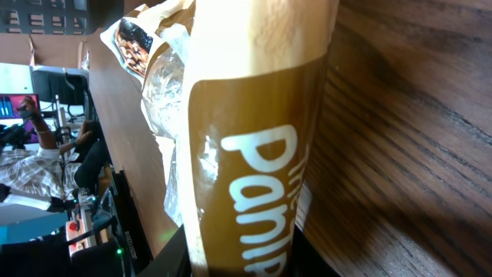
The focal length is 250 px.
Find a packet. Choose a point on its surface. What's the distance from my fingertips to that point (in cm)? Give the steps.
Where the fingertips would meet: at (243, 229), depth ≈ 9.5 cm
Packet: at (255, 68), depth ≈ 5.2 cm
Ahead = object depth - fingertip depth = 5.2 - 9.5 = -4.3 cm
Right of the fingertips ≈ 0.3 cm
Down from the fingertips ≈ -4.9 cm
Distance = sqrt(ahead^2 + right^2 + down^2) = sqrt((-4.3)^2 + 0.3^2 + (-4.9)^2) = 6.5 cm
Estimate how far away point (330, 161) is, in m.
0.111
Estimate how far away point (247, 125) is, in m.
0.055
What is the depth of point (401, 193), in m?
0.088
